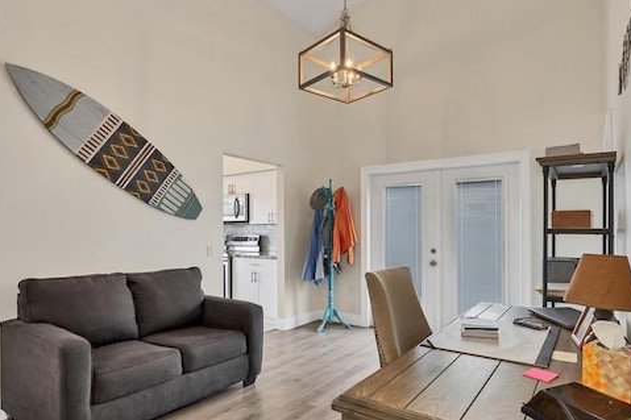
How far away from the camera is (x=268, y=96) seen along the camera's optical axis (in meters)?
4.50

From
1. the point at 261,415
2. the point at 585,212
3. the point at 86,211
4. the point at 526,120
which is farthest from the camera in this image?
the point at 526,120

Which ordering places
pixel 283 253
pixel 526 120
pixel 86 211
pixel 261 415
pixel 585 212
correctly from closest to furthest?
pixel 585 212 < pixel 261 415 < pixel 86 211 < pixel 526 120 < pixel 283 253

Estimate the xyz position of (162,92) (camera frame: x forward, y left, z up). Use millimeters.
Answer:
(3530, 1318, 1015)

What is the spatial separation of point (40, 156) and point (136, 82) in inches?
38.0

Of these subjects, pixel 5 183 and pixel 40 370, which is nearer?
pixel 40 370

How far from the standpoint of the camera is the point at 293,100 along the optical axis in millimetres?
4797

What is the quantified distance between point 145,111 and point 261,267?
7.82 ft

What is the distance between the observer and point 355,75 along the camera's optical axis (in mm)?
2655

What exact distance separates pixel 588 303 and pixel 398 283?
2.86 feet

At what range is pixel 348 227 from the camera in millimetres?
4691

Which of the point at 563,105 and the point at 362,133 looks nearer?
the point at 563,105

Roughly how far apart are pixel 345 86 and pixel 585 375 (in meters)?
2.26

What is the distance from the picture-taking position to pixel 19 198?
2705 mm

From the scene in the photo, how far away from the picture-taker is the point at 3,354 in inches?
96.1

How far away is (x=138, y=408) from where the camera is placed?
2.24 metres

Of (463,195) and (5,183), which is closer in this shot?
(5,183)

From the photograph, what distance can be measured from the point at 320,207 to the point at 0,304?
3070mm

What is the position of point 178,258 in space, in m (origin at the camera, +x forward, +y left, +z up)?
(3.52, 1.22, -0.46)

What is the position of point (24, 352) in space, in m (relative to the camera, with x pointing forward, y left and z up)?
(2.23, 1.62, -0.81)

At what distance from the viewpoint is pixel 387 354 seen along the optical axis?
4.75 ft

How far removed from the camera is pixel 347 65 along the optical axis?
2465 millimetres

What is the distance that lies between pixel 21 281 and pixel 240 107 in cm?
248
